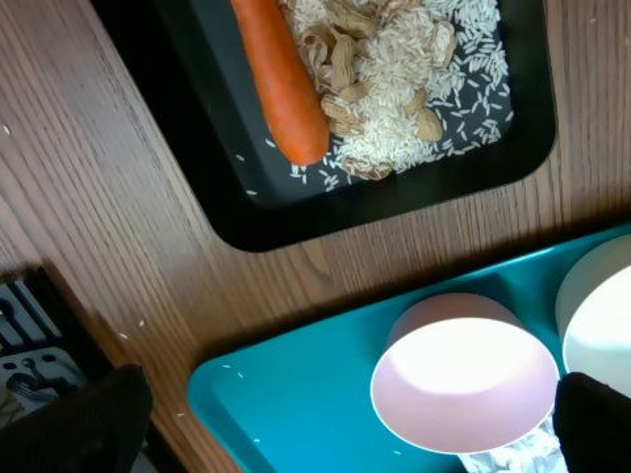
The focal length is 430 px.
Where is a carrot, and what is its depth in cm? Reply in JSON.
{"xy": [289, 99], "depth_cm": 21.6}
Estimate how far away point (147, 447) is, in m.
0.374
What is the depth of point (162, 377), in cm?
35.4
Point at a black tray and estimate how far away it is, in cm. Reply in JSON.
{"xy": [175, 37], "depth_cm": 22.7}
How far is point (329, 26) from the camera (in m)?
0.208
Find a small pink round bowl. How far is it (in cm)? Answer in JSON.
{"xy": [464, 375], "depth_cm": 32.2}
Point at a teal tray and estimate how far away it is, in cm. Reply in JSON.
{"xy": [280, 393], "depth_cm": 34.9}
